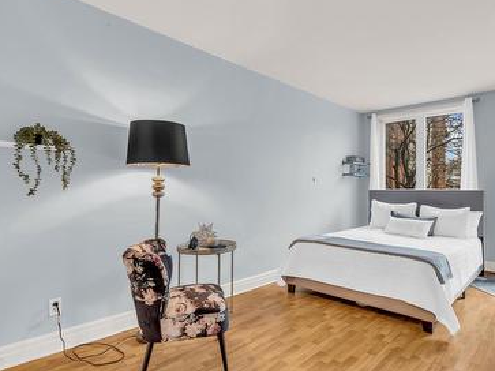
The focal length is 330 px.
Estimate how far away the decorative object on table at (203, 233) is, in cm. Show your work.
Opposite edges: (192, 235), (217, 235)
Actual size ≈ 21.8 cm
Size in pixels = 217 − 192 = 25 px
Depth = focal length × actual size / size in pixels = 330 × 21.8 / 25 = 287.8 cm
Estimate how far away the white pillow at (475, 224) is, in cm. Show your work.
Opposite edges: (476, 211), (471, 238)
Actual size ≈ 33.7 cm
Size in pixels = √((476 − 471)² + (238 − 211)²) = 27 px
Depth = focal length × actual size / size in pixels = 330 × 33.7 / 27 = 411.9 cm
